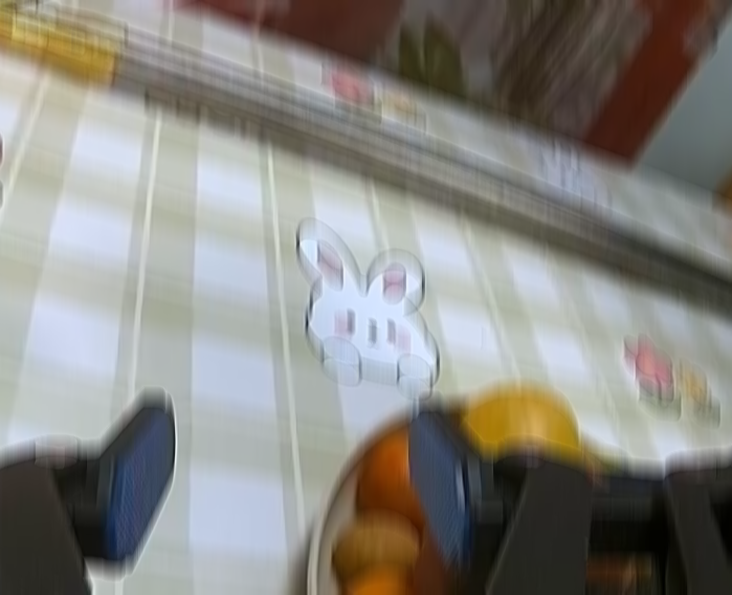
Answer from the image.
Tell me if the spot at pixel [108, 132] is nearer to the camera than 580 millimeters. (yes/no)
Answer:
Yes
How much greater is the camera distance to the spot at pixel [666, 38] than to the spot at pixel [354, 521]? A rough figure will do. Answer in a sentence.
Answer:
Behind the spot at pixel [354, 521], at a greater camera distance, sits the spot at pixel [666, 38], by 570 millimeters.
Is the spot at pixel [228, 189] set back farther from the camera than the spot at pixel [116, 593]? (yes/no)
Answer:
Yes
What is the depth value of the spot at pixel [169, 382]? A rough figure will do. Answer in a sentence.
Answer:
The distance between the lens and the spot at pixel [169, 382] is 293 millimeters.
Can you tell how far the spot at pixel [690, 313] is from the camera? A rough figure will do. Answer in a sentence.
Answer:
From the lens, the spot at pixel [690, 313] is about 556 millimeters away.
